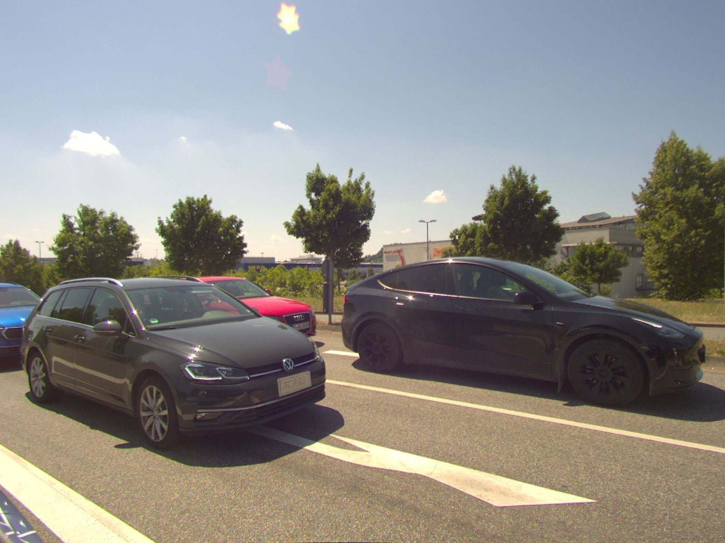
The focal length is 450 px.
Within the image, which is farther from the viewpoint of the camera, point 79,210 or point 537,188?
point 79,210

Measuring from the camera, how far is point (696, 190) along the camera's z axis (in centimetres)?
2154

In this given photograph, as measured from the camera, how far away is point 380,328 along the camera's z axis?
6459 millimetres

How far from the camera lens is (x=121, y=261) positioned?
128ft

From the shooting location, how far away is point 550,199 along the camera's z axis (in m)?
29.0

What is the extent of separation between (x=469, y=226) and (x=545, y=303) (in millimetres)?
34423

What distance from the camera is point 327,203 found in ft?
88.4

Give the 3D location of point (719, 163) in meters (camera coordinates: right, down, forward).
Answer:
(17.08, -5.06, 22.18)

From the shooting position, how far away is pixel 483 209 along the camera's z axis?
96.3ft

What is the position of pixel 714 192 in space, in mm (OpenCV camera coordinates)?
(16666, -3632, 21930)

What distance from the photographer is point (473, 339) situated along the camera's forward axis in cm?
573

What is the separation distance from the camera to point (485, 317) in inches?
217

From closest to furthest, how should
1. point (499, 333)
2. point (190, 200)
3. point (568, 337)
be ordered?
point (568, 337)
point (499, 333)
point (190, 200)

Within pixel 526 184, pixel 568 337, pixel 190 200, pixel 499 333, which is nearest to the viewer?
pixel 568 337

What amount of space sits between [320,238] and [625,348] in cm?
2410

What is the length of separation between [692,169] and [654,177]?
1.72 meters

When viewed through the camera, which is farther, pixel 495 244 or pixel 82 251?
pixel 82 251

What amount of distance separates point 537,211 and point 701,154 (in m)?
8.23

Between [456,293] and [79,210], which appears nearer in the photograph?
[456,293]

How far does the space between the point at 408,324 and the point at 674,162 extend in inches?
902

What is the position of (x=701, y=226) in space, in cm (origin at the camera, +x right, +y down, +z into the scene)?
(1590, -207, 2173)

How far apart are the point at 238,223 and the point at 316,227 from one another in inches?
569

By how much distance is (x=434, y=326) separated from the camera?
5.96 metres
